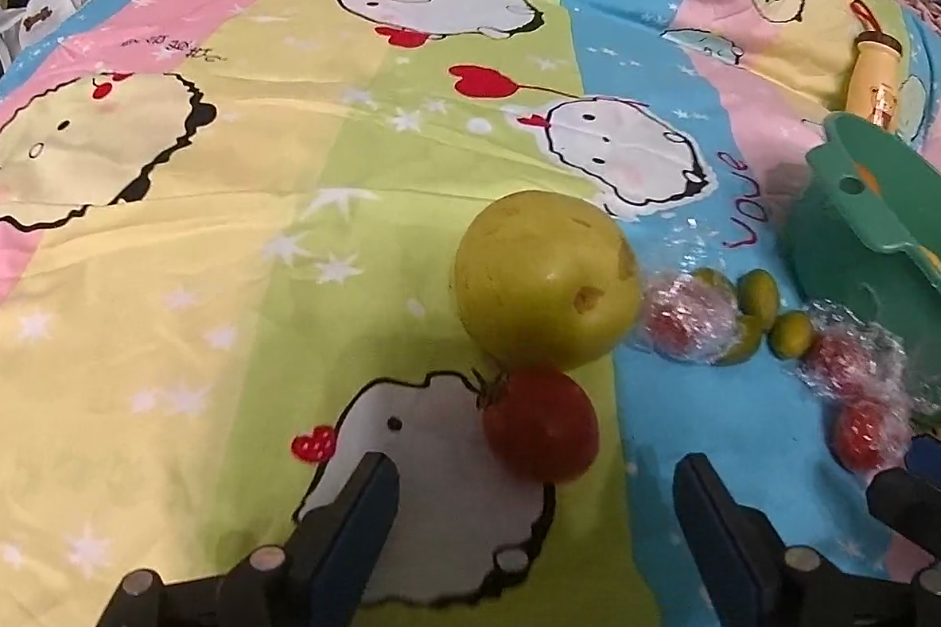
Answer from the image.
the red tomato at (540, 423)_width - 3.2 cm.
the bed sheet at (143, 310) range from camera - 12.2 cm.
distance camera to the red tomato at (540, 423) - 12.2 cm.
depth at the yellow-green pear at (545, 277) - 12.5 cm.
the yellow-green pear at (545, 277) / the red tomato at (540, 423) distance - 3.7 cm.
